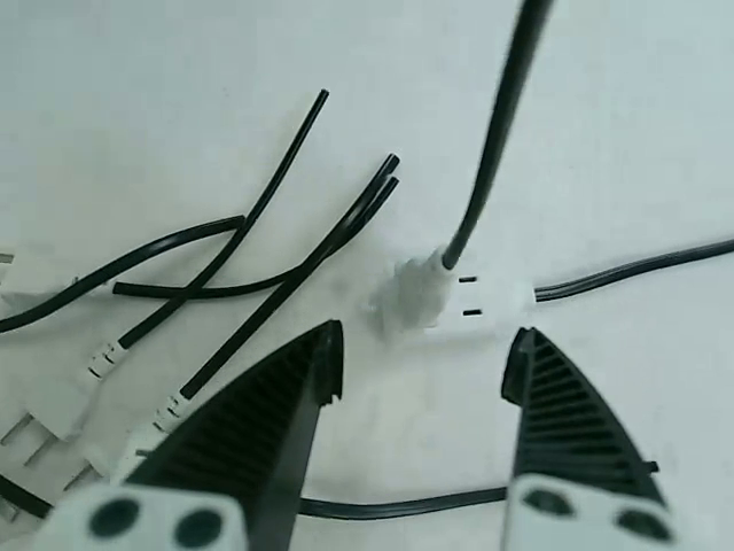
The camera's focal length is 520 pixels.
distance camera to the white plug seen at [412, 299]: 19.8 centimeters.
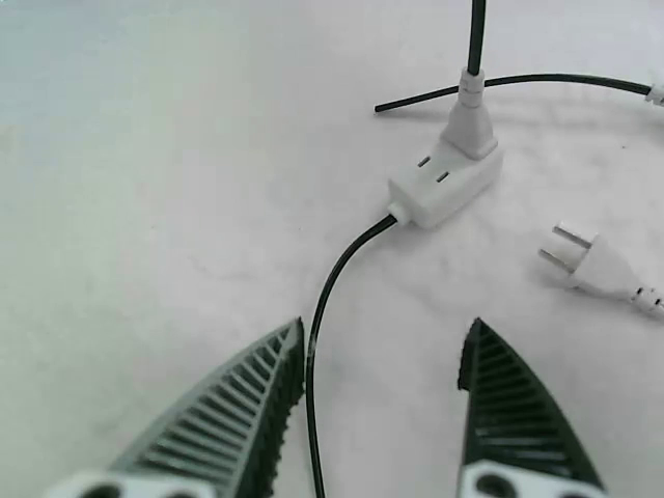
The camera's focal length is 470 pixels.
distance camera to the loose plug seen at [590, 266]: 19.1 centimeters.
